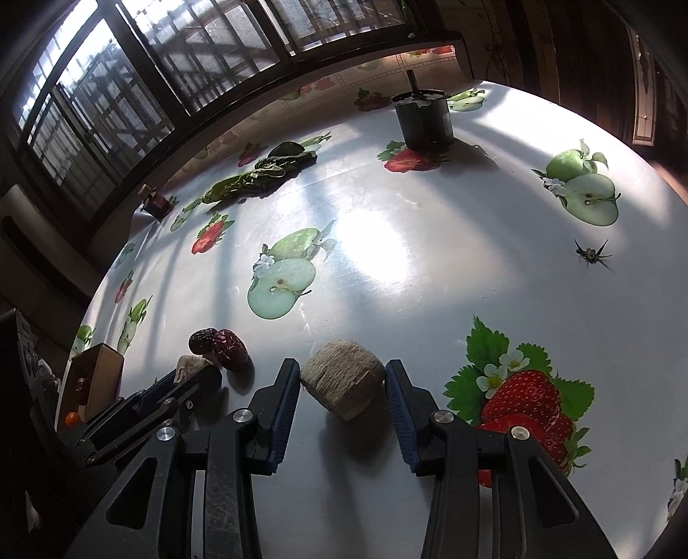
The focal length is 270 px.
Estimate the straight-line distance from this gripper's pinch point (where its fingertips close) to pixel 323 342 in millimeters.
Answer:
32

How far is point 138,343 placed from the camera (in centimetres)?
24.9

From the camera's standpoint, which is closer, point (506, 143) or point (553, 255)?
point (553, 255)

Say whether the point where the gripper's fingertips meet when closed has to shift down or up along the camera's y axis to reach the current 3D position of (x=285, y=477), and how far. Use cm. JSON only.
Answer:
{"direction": "down", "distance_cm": 6.1}

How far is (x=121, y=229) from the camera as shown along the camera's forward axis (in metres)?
1.260

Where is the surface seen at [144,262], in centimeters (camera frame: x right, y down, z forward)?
(-37.4, -6.7, 40.1)

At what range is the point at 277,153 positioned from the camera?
12.76 inches

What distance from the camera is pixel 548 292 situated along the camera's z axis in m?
0.116

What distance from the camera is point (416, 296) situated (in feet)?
0.494

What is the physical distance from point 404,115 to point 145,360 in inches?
14.85

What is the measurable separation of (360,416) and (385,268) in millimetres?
94

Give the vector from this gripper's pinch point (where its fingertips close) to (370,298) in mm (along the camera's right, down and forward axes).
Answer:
(18, -35, 33)

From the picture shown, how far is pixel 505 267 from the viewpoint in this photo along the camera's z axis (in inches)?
5.36

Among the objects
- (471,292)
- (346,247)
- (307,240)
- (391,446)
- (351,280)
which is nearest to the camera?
(391,446)

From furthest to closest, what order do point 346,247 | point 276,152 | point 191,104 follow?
point 191,104, point 276,152, point 346,247

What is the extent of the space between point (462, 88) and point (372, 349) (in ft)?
1.531

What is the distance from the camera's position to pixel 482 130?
0.761ft

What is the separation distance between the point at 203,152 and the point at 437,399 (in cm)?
67.9

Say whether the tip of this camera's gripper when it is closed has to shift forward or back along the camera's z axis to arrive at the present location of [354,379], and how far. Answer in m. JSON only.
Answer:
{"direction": "back", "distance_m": 0.022}

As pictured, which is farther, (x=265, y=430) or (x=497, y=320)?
(x=497, y=320)

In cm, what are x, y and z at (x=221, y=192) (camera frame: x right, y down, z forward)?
(-18.1, -16.0, 35.3)

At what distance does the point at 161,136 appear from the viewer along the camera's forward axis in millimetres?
1013

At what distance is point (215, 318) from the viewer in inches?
8.26

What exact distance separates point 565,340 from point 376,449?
0.112 m

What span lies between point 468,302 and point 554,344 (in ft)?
0.182

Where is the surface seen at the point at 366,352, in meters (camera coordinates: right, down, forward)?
(0.012, 0.025, 0.117)

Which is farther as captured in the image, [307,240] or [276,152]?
[276,152]
